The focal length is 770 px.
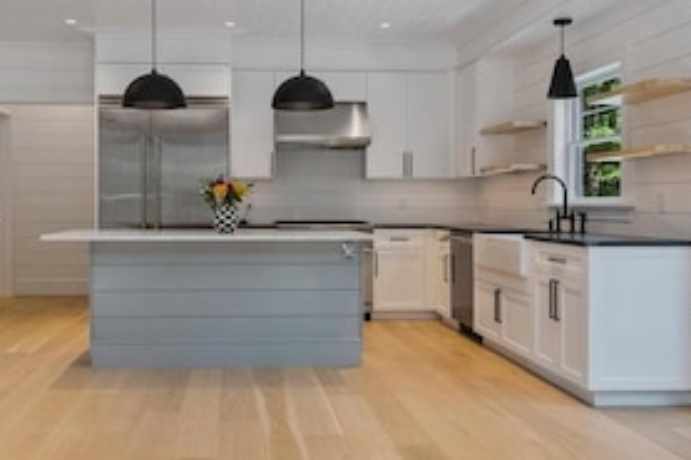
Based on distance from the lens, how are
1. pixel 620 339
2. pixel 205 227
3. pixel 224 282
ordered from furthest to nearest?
pixel 205 227 → pixel 224 282 → pixel 620 339

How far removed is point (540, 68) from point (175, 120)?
332cm

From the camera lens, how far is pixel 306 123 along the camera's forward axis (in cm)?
762

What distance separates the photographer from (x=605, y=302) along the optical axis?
4440mm

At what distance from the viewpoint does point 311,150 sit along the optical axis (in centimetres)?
798

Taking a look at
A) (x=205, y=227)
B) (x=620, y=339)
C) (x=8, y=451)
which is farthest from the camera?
(x=205, y=227)

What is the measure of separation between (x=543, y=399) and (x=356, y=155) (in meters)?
3.96

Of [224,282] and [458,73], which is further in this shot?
[458,73]

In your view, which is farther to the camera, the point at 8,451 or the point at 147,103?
the point at 147,103

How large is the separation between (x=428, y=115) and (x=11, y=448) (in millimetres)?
5516

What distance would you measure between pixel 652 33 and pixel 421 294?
3.41 metres

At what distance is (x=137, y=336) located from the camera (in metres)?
5.21

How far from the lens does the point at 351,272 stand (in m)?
5.44

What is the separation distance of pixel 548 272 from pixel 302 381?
5.51ft

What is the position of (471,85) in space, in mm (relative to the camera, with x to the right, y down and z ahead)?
(1197, -1414, 7506)

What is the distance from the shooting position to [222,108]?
721 centimetres

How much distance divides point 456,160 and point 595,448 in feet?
14.8

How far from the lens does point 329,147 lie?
7943 millimetres

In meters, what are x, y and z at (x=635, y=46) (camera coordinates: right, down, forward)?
(1.87, -1.21, 5.12)

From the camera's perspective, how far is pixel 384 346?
6154 mm

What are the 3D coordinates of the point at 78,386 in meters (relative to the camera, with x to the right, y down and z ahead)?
(-1.65, 0.96, 4.66)

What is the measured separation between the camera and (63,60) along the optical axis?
757 cm

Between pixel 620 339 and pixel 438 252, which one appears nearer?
pixel 620 339
